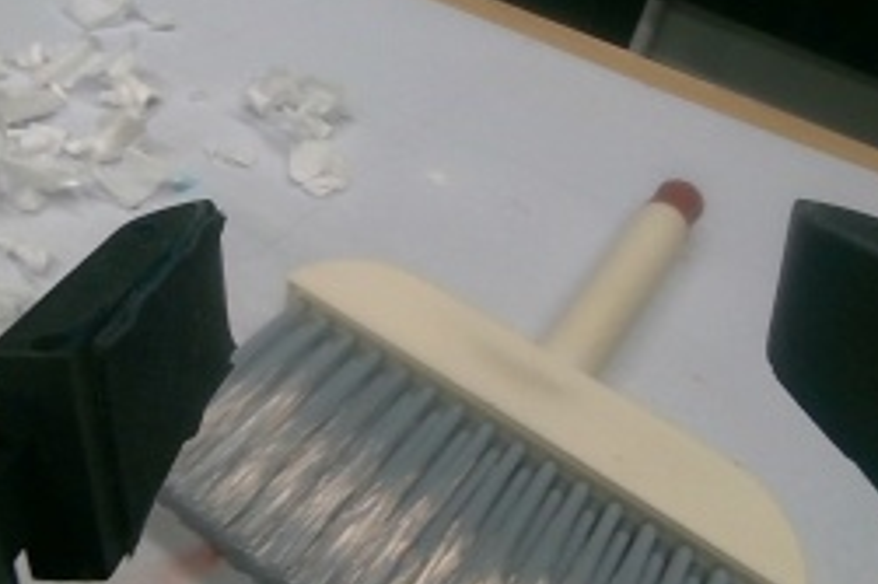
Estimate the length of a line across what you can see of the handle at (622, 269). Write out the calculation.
Real size ≈ 2.2 cm
Opposite edges: (604, 256), (652, 291)
Size in pixels = √((652 - 604)² + (291 - 256)²) = 59 px
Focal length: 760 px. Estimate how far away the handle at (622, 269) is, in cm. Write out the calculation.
Distance from the camera = focal length × real size / size in pixels = 760 × 2.2 / 59 = 28.3 cm
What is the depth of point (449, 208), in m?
0.316
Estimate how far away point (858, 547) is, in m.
0.225
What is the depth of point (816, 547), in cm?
22.2
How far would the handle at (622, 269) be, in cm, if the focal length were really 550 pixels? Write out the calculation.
Distance from the camera = focal length × real size / size in pixels = 550 × 2.2 / 59 = 20.5 cm
